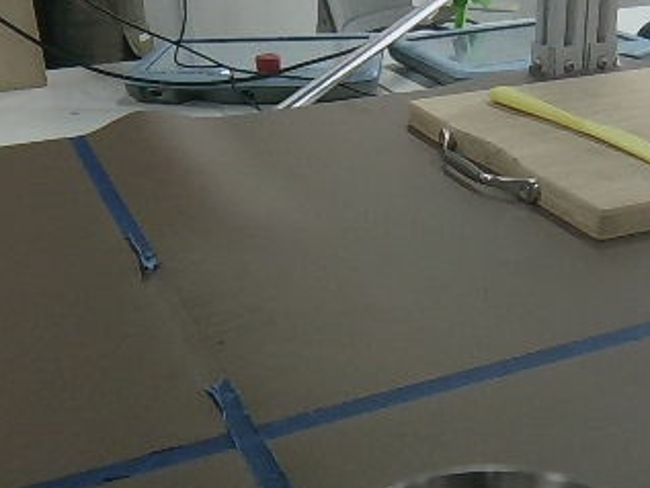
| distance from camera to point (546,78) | 76.1 cm. |
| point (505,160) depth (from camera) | 56.3 cm. |
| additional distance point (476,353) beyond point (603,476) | 8.0 cm. |
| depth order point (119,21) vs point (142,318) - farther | Point (119,21). |
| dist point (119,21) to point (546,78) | 105.5 cm. |
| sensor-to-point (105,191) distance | 58.3 cm. |
